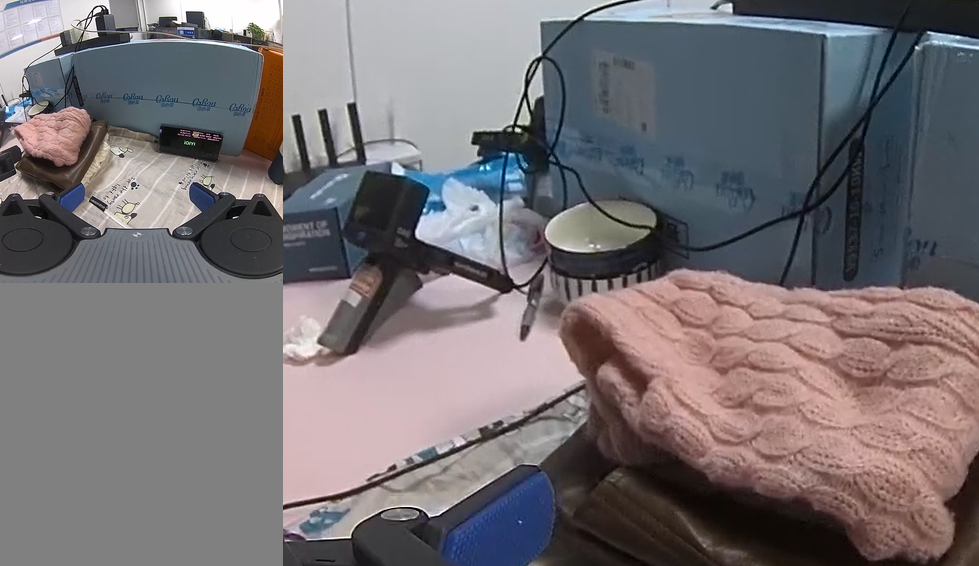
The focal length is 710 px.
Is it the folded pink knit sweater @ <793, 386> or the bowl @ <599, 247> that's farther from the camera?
The bowl
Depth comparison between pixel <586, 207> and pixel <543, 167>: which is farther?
Pixel <543, 167>
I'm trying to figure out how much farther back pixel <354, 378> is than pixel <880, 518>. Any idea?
36.2 centimetres
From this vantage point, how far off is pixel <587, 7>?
230.7 centimetres
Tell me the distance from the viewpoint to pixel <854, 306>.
35.7 centimetres
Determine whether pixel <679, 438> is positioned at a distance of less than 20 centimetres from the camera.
No
